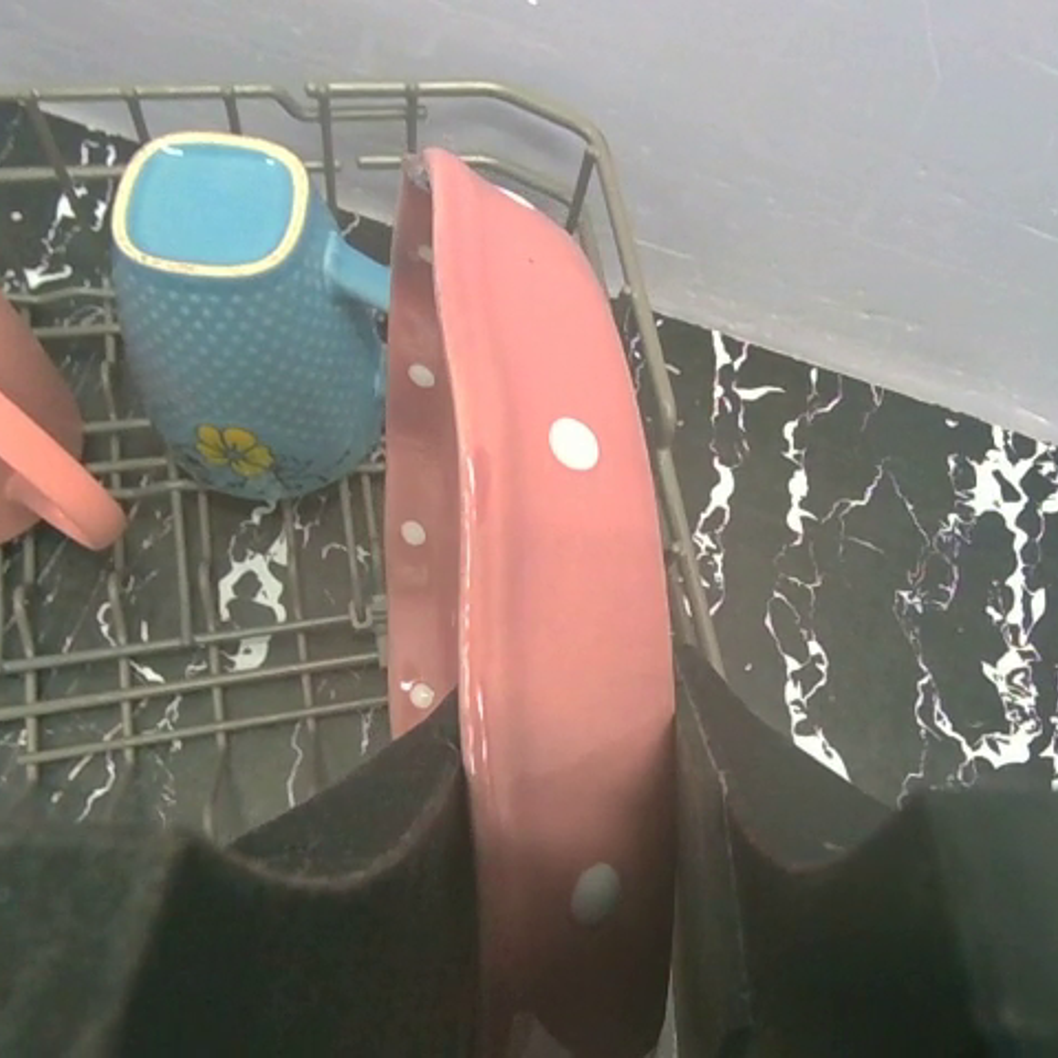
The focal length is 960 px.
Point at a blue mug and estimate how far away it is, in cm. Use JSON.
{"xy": [247, 292], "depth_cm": 25.3}
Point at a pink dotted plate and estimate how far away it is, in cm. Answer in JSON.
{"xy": [527, 578], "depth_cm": 10.4}
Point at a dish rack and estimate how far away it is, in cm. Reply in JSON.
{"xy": [144, 682], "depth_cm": 32.2}
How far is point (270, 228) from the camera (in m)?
0.256
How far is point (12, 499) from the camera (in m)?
0.301
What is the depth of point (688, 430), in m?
0.405
